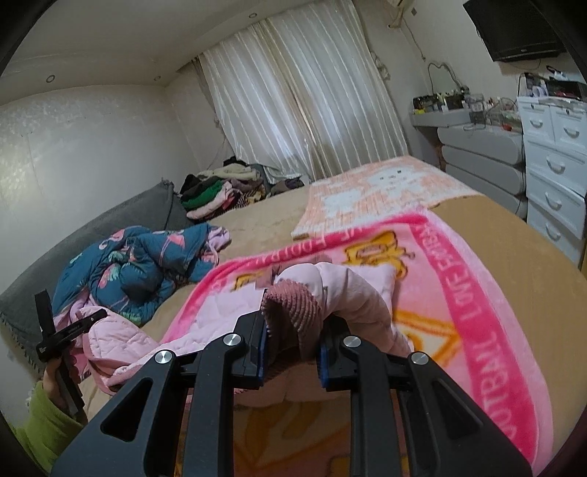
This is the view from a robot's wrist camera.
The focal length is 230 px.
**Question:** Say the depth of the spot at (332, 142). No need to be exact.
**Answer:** approx. 97 in

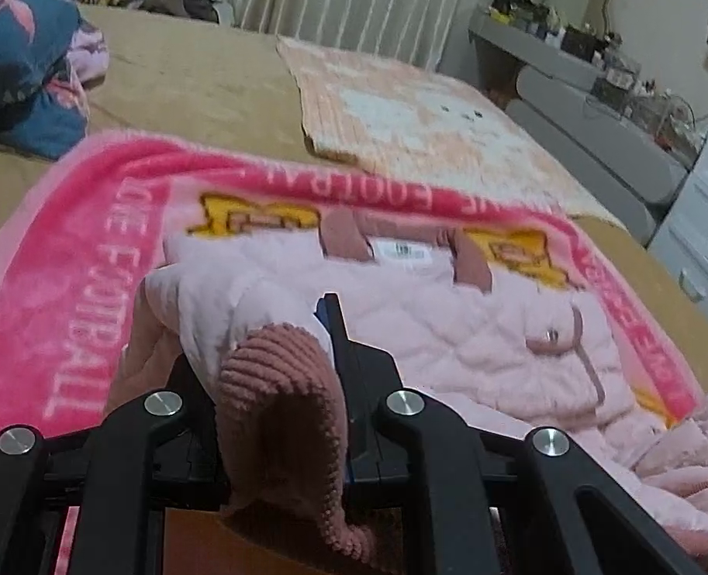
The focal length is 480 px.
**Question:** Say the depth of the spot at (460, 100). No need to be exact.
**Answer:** approx. 57 in

